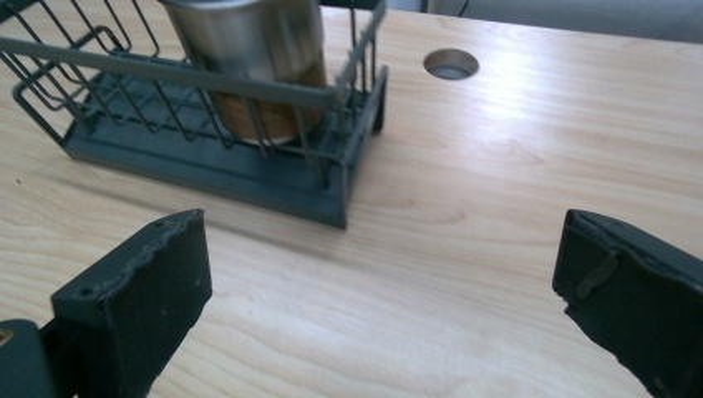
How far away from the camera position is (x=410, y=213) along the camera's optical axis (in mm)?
234

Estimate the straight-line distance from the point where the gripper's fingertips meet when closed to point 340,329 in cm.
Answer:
10.4

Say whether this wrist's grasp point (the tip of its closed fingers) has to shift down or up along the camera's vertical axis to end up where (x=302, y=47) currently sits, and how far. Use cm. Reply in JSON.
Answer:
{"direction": "up", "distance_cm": 7.7}

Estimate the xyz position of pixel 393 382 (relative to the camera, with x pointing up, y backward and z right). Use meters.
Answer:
(-0.091, -0.177, 0.021)

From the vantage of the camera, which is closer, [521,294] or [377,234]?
[521,294]

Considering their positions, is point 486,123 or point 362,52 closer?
point 362,52

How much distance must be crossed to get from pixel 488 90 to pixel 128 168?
28.8cm

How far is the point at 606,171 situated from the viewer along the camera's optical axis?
0.805ft

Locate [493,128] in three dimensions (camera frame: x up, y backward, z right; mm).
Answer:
(54, -275, 109)

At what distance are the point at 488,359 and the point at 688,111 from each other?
0.257 m

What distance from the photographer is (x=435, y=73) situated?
340 millimetres

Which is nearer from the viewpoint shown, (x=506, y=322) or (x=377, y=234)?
(x=506, y=322)

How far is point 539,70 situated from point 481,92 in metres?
0.062

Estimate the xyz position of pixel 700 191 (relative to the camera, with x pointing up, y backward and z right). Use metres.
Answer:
(0.005, -0.232, 0.226)

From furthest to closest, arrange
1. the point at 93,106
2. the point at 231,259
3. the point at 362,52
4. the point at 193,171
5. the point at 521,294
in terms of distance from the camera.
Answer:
1. the point at 93,106
2. the point at 193,171
3. the point at 231,259
4. the point at 521,294
5. the point at 362,52

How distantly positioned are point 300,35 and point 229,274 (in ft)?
0.458

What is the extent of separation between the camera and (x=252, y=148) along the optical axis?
0.244 metres

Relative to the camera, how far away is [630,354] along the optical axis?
0.228 ft

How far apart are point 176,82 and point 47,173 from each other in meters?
0.178

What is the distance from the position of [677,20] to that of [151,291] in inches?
67.54

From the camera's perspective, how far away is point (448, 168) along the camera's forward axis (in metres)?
0.254

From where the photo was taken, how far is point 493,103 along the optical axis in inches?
11.48

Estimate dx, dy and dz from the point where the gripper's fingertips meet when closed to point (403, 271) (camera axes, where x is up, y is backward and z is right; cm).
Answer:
(-3.6, -9.9, 2.2)

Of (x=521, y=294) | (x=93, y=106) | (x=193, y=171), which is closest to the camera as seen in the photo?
(x=521, y=294)

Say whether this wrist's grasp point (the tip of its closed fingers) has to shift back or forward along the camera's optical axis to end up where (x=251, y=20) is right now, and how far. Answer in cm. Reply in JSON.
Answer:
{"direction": "forward", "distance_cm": 3.5}

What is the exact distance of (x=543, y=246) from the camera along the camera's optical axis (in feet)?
0.708

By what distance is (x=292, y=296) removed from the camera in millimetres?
206
